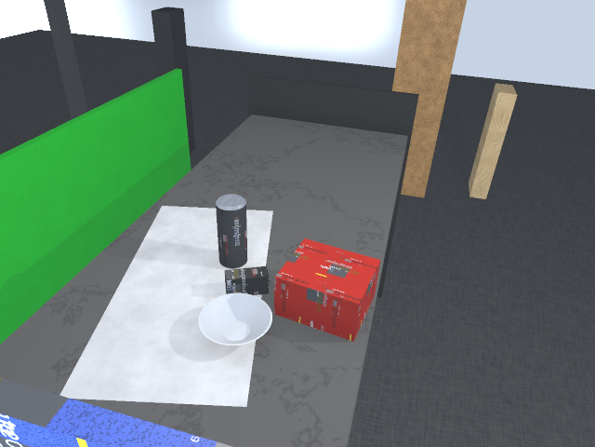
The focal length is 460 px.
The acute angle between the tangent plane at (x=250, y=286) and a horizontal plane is 90 deg.
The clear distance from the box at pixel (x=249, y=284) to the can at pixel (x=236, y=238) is 1.9 inches.
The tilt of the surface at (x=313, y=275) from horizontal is 0 deg.
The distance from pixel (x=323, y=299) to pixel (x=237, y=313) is 5.8 inches.
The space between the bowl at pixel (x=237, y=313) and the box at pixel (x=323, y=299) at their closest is 0.6 inches.
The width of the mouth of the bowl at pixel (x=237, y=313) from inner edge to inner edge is 4.2 inches.
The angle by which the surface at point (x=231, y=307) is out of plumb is 50 deg.
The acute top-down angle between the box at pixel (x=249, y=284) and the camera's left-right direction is 12 deg.
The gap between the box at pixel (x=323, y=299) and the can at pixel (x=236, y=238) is 4.1 inches.
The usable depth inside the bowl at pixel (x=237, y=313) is 1.1 inches.
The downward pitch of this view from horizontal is 33 deg.
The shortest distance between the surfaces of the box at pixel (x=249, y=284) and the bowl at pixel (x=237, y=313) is 0.9 inches.
